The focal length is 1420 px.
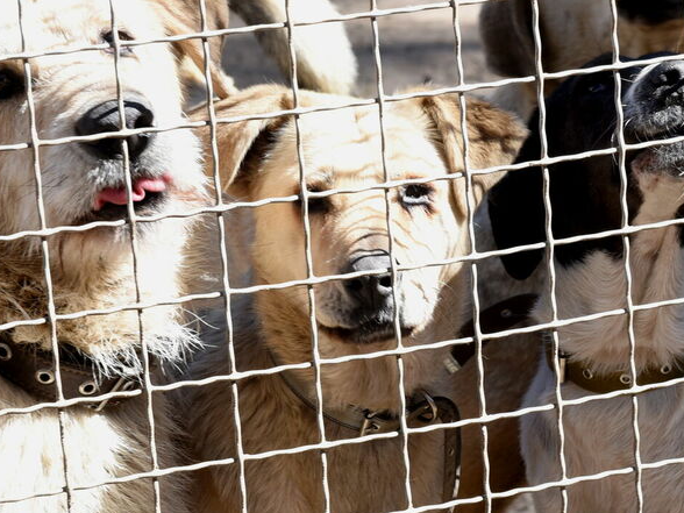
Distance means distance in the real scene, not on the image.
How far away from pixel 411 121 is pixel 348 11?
474cm

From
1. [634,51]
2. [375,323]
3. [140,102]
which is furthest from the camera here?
[634,51]

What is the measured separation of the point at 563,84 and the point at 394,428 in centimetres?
81

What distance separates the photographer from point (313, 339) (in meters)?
2.16

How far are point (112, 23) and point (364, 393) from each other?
1.30 metres

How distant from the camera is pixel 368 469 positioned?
9.57 feet

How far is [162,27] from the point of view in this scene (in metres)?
2.65

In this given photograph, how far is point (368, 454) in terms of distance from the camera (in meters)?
2.93

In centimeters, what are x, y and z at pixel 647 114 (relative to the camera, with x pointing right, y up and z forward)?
(52, 24, 241)

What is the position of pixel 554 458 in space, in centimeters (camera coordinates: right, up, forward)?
(43, -41, 286)

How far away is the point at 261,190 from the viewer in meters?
2.97

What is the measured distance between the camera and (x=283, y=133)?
9.69 ft

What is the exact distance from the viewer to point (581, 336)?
2.83 meters

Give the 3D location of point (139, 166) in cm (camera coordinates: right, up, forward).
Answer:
(-33, 15, 232)

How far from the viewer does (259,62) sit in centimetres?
711

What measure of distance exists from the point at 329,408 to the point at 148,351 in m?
0.46

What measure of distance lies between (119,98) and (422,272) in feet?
3.10

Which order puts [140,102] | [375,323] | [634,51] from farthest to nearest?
[634,51] > [375,323] > [140,102]

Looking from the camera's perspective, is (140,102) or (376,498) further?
(376,498)

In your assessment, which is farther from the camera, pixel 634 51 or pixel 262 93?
pixel 634 51

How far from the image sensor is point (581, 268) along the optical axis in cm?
286

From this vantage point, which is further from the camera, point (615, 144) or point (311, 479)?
point (311, 479)

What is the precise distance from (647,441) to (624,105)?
755 mm
